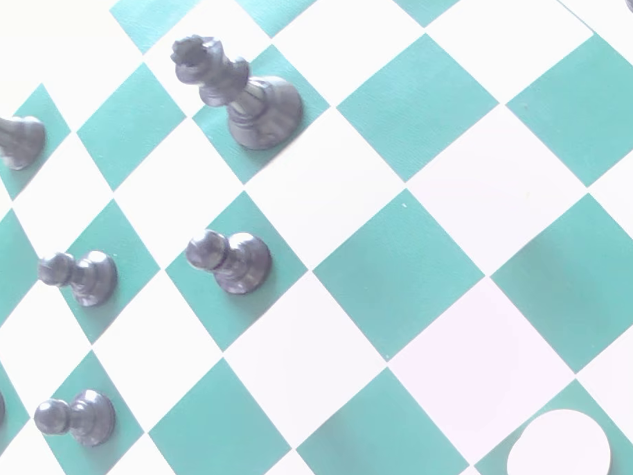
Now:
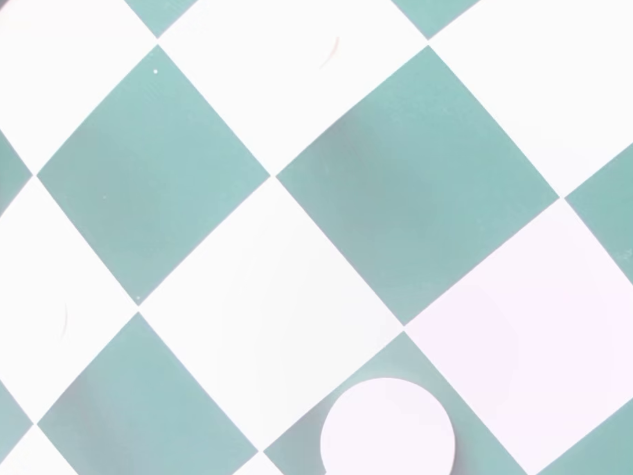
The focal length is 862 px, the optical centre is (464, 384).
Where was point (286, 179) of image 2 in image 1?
[496, 278]
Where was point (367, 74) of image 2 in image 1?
[548, 207]
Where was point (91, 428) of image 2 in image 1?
[342, 452]
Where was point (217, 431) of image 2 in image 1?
[439, 451]
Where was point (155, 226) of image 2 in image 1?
[403, 307]
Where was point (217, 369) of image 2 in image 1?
[444, 406]
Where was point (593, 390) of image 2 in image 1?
out of view
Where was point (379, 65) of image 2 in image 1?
[555, 202]
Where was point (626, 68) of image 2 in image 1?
out of view
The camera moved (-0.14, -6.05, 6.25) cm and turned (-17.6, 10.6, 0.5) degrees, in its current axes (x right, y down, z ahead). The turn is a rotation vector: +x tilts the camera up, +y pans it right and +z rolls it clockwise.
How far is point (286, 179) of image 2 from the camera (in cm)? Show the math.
Match in image 1: (496, 278)
Lens distortion: too large to triangulate
Depth ~ 14.6 cm
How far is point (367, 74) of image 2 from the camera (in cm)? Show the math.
Match in image 1: (548, 207)
Lens distortion: too large to triangulate
Depth ~ 14.1 cm
